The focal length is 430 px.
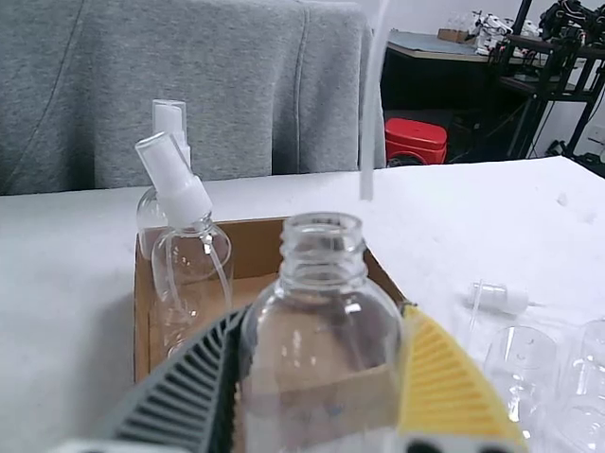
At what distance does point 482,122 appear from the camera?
234.4 centimetres

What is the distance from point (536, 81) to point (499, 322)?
1992mm

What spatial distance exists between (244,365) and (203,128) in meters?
0.402

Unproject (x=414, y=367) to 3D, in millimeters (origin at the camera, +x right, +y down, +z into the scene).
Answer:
(25, 31, 96)

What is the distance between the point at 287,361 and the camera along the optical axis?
0.322 feet

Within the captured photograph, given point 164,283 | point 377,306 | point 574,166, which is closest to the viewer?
point 377,306

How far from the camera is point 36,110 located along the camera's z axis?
430 mm

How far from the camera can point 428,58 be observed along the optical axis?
84.79 inches

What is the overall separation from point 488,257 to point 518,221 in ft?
0.340

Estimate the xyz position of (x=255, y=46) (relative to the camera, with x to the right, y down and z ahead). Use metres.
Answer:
(-0.049, -0.186, 0.443)

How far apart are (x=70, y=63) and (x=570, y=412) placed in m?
0.502

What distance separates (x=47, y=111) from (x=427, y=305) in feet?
1.348

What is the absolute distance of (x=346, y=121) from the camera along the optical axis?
0.531 meters

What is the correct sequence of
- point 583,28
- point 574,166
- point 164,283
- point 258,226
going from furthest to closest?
1. point 583,28
2. point 574,166
3. point 258,226
4. point 164,283

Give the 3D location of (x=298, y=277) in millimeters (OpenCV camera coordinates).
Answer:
(-1, 13, 105)

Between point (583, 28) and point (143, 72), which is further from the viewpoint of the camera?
point (583, 28)

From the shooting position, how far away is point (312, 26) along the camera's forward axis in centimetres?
46.2

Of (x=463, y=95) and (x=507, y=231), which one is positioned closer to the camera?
(x=507, y=231)

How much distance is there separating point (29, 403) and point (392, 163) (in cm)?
175.4

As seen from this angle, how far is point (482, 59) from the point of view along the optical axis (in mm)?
2078

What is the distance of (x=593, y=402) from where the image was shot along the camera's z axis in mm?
289

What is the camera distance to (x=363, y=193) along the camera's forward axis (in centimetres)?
51.8
